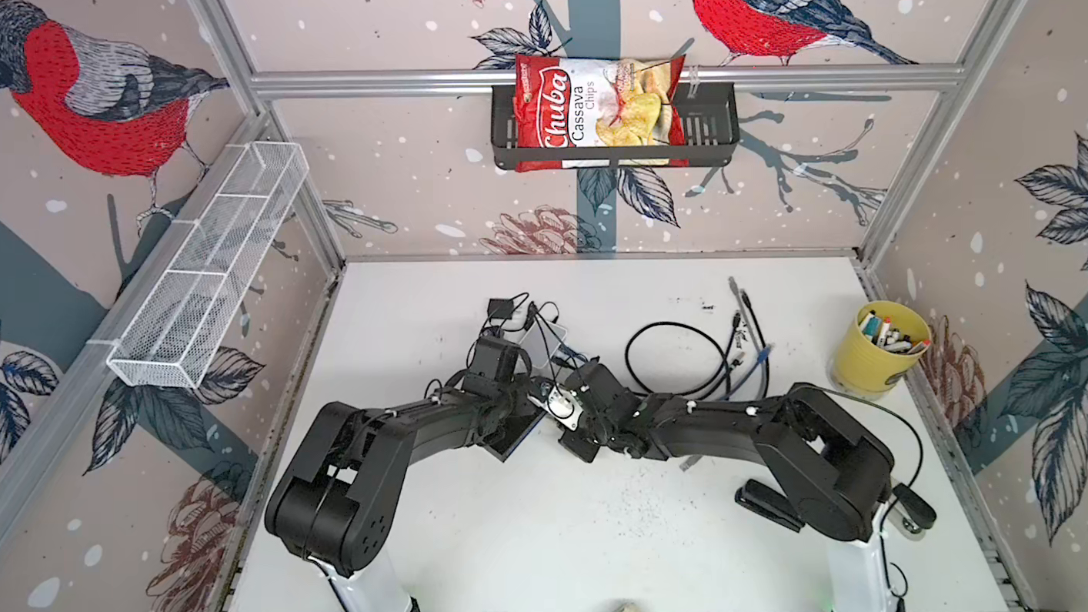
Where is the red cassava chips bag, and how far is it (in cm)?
(572, 113), 91.3 cm
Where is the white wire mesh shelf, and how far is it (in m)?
(198, 289), 0.771 m
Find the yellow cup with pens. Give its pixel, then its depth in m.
(884, 340), 0.940 m
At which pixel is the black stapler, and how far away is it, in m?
(762, 499), 0.856 m
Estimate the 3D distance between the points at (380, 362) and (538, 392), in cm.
38.7
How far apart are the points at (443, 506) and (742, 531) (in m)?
0.468
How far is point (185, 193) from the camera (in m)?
0.832
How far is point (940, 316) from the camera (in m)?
1.048
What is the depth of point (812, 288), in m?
1.202
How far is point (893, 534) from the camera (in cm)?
85.6
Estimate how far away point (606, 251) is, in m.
1.286
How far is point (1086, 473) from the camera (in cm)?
74.8
